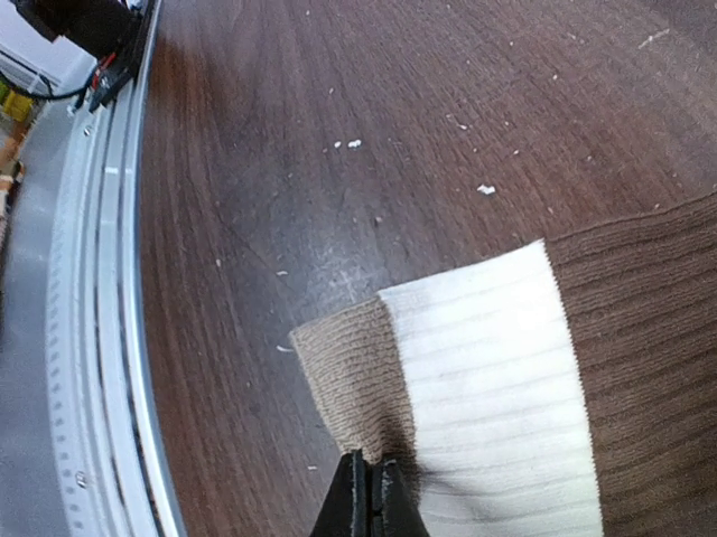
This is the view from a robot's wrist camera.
Operator: If you measured from the camera, would point (36, 327) or point (35, 252) be closer?
Robot: point (36, 327)
Operator: What's the camera's distance to point (84, 62)? In centimeters, please.
Robot: roughly 39.3 cm
Operator: If you measured straight from point (36, 327) to point (191, 55) with a ruler, what would you get? In centimeters, please.
Robot: roughly 24.0 cm
Operator: How far do you reckon point (307, 273) is from point (512, 484)? In centimeters, please.
Robot: roughly 8.8 cm
